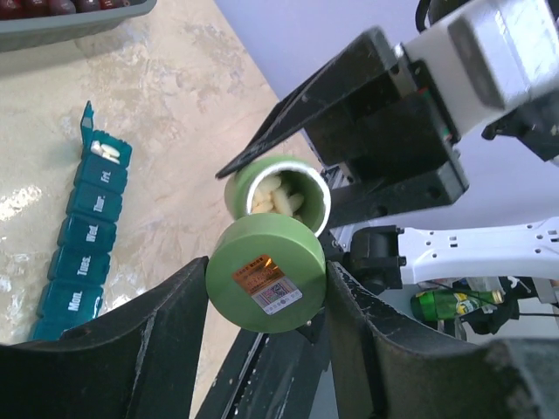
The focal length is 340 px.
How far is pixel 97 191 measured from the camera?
301 millimetres

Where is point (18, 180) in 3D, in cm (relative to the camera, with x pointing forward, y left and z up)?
(27.7, 22.0, 2.6)

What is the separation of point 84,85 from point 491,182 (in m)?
0.689

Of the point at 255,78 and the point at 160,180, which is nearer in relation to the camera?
the point at 160,180

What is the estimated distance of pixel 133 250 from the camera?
334 millimetres

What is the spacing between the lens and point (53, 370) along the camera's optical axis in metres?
0.047

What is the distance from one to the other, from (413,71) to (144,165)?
0.975 ft

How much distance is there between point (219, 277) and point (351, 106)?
0.138 metres

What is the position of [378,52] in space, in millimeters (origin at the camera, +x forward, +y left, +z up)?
(161, -44, 76)

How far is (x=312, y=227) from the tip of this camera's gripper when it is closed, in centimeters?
3.5

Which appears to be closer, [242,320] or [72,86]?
[242,320]

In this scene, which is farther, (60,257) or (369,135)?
(60,257)

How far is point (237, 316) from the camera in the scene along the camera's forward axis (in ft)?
0.469

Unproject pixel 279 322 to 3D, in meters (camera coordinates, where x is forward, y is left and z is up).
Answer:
(0.144, 0.003, -0.047)

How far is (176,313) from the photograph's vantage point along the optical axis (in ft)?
0.330

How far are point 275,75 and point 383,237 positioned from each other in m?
0.396

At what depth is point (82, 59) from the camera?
354 mm

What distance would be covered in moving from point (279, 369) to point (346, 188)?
291mm

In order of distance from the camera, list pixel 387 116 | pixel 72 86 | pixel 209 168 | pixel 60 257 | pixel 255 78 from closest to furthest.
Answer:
pixel 387 116 < pixel 60 257 < pixel 72 86 < pixel 209 168 < pixel 255 78

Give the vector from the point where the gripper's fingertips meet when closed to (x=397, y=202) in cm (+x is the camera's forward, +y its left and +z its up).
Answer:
(4.7, -7.3, 3.0)

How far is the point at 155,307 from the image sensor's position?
0.091m

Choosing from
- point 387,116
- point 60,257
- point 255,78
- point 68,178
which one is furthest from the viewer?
point 255,78

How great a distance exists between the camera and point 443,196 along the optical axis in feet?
0.586

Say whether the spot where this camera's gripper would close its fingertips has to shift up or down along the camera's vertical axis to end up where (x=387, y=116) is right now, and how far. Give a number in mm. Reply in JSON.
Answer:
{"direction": "up", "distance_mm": 79}

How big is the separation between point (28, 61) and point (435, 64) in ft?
1.148

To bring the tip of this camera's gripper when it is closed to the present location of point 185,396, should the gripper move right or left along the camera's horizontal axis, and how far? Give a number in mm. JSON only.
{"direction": "left", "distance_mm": 25}

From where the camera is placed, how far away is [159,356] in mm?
87
